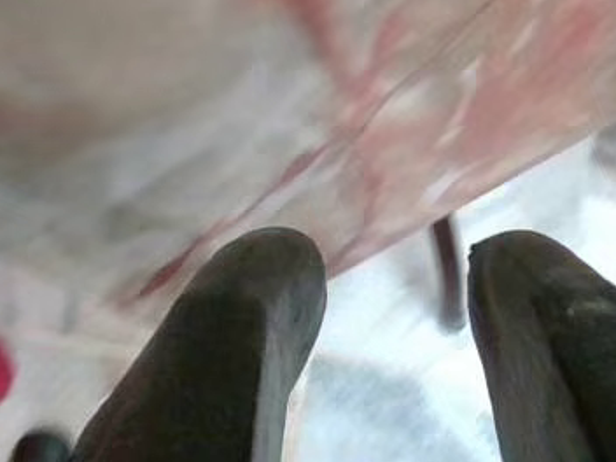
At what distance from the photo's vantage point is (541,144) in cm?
44.1

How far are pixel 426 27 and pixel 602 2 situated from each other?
0.105m

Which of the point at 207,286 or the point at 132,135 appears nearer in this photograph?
the point at 207,286

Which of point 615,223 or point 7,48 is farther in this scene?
point 615,223

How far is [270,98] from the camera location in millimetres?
252

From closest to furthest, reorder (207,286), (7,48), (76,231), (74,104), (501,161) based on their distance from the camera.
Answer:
1. (207,286)
2. (7,48)
3. (74,104)
4. (76,231)
5. (501,161)

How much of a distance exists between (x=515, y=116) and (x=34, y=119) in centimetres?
25.6

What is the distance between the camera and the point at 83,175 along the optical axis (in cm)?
24.2

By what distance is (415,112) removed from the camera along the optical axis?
12.41 inches

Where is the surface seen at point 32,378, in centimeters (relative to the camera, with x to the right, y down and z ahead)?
(-29.0, 15.6, 76.6)

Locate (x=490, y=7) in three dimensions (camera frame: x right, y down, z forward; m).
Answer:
(0.070, -0.085, 0.268)

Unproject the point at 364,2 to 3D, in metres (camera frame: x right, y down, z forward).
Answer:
(0.018, -0.073, 0.229)

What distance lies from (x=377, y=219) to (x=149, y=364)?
0.356 m

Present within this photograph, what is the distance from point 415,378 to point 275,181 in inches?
17.66

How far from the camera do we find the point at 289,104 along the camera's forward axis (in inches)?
10.28

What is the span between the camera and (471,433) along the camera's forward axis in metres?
0.683

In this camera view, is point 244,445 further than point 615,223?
No

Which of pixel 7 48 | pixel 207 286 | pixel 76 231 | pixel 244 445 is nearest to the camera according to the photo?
pixel 244 445

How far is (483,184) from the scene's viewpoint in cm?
45.5

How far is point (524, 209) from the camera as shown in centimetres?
73.9

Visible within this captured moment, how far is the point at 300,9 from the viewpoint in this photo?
8.56 inches

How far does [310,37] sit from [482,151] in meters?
0.196

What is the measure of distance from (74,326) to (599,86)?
0.590 metres
